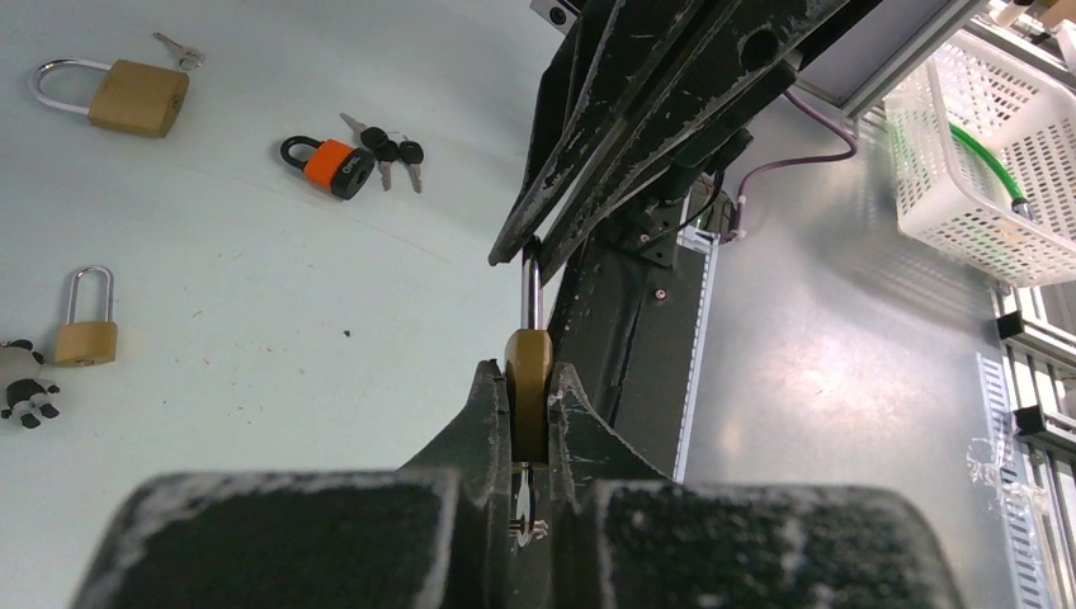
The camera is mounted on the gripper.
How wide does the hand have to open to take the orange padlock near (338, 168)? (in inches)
1.6 in
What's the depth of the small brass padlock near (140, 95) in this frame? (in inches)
17.0 in
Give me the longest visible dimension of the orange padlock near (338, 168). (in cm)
7.6 cm
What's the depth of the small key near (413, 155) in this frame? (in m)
0.495 m
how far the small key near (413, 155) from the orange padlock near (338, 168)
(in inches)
2.8 in
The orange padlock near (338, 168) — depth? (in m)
0.449 m
